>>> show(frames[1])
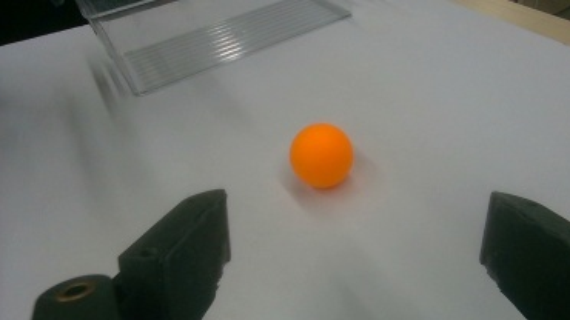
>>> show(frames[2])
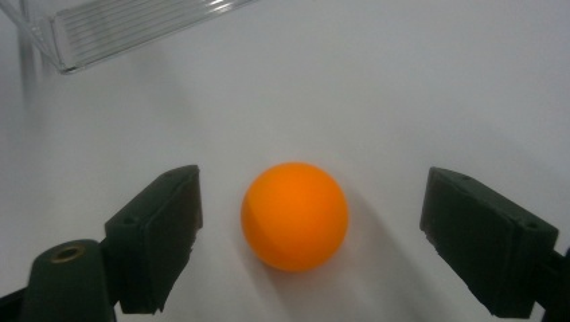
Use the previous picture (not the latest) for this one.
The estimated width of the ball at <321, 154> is 0.04m.
